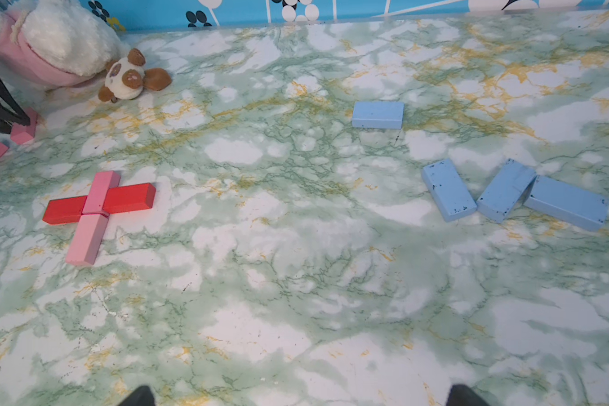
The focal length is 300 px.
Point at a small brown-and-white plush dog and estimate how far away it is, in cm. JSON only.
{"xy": [128, 78], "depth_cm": 46.3}
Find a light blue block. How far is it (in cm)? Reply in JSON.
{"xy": [515, 177], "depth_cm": 30.5}
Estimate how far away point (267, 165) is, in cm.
38.4
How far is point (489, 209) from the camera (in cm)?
29.9
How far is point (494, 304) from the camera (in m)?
0.273
